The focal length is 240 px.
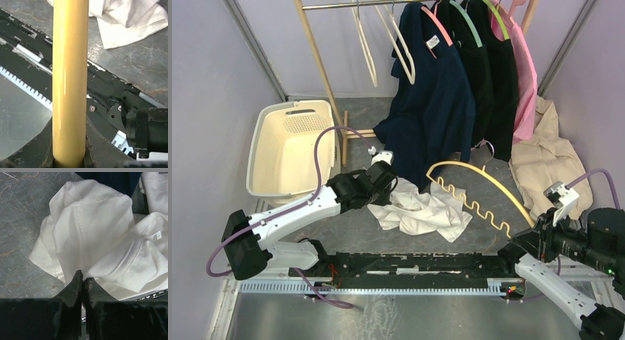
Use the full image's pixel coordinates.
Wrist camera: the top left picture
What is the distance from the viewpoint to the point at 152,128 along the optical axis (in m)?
0.29

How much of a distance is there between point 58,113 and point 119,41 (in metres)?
0.39

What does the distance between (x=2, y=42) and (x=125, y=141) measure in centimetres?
34.3

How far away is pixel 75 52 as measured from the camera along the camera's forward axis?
0.240ft

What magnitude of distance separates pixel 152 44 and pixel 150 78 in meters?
0.06

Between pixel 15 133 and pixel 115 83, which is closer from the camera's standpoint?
pixel 115 83

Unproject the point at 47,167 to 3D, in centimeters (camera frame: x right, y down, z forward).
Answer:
(-1.1, 2.5, 6.8)

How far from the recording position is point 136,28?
0.44 meters

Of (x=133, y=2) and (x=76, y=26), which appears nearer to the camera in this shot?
(x=76, y=26)

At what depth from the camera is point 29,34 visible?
0.51 metres

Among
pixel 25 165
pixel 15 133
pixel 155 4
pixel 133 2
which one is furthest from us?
pixel 15 133

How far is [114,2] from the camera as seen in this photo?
380mm

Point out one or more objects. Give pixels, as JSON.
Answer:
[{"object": "hanger", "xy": [71, 39]}]

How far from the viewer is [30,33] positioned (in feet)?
1.68

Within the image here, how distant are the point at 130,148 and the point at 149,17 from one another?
0.24 m

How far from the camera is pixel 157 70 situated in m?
0.42

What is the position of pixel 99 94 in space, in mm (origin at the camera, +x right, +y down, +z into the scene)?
(30, 21, 452)

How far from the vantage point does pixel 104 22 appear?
0.45m
